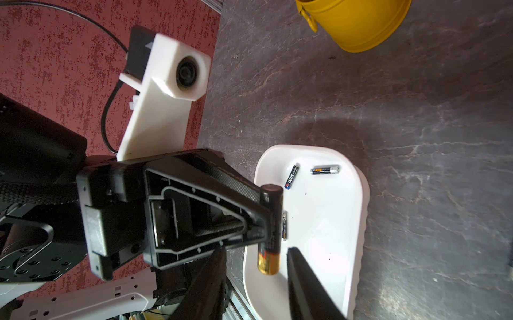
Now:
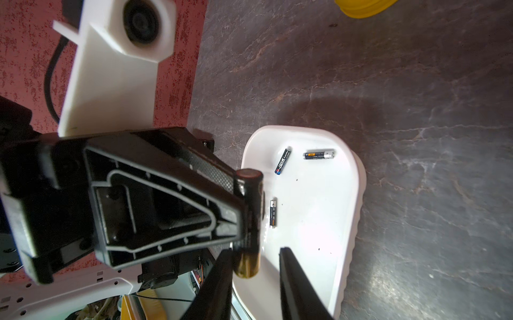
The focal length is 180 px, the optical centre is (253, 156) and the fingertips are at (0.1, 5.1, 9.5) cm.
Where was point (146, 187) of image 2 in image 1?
[187, 200]
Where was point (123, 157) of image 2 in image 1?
[174, 176]
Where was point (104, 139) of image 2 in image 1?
[159, 162]
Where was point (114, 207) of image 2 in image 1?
[163, 216]
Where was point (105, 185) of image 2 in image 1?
[159, 198]
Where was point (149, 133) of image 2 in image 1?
[186, 156]
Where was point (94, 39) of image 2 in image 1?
[152, 88]
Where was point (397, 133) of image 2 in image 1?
[394, 149]
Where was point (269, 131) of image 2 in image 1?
[279, 149]
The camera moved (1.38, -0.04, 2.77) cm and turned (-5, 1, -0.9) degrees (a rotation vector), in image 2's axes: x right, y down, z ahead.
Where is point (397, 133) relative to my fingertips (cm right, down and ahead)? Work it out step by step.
In image 1: (394, 149)
Lens distortion: small
Without the rotation = (394, 149) rotated by (5, -1, 0.9) degrees = (390, 136)
Parallax in x = 390 - 397 = -7 px, too small to triangulate
Depth ≈ 19.1 cm
Right of the camera ≈ 15.4 cm
Down from the camera ≈ -2.3 cm
From the fingertips = (right, down, depth) - fingertips = (15.4, -2.3, 19.1) - (0.1, 5.1, 9.5) = (15.3, -7.4, 9.6) cm
Is that point where the fingertips would close? no
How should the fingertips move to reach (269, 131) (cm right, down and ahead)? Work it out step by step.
In image 1: (279, 149)
Lens distortion: small
Without the rotation = (279, 149) rotated by (5, -1, 0.9) degrees = (276, 134)
Parallax in x = 276 - 269 = 7 px, too small to triangulate
Depth ≈ 24.3 cm
Right of the camera ≈ 2.2 cm
Down from the camera ≈ -3.2 cm
From the fingertips = (right, down, depth) - fingertips = (2.2, -3.2, 24.3) - (0.1, 5.1, 9.5) = (2.1, -8.3, 14.8) cm
Is that point where the fingertips would close? no
